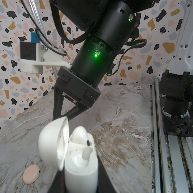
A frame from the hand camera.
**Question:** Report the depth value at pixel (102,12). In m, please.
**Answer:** 0.154 metres

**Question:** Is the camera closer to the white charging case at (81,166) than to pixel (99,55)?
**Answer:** yep

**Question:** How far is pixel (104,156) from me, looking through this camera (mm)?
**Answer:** 326 millimetres

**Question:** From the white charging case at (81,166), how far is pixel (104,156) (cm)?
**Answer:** 30.0 centimetres

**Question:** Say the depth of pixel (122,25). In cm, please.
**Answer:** 15.5 centimetres

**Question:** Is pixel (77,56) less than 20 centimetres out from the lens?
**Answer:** yep

